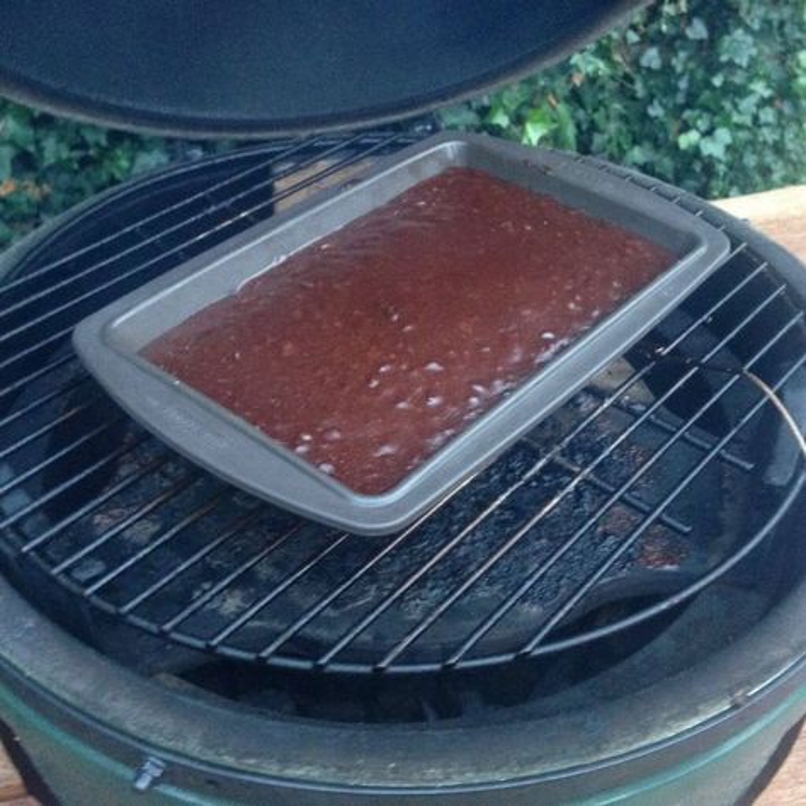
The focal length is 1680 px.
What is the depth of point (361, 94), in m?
1.078
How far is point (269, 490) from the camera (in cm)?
80.8
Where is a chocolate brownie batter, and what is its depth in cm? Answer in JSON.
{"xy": [408, 322], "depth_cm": 94.3}
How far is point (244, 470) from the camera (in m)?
0.816
